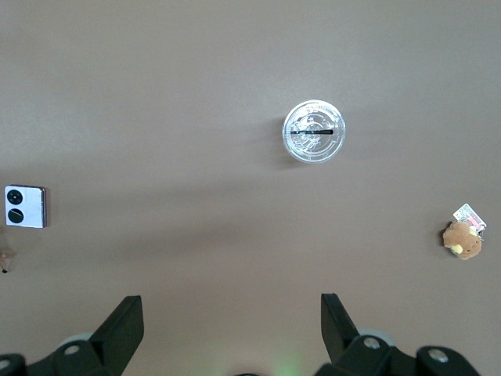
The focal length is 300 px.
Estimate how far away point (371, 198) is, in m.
0.624
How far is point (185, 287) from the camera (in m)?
0.660
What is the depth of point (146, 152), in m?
0.609
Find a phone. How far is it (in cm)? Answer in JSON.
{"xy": [25, 207], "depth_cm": 61.4}
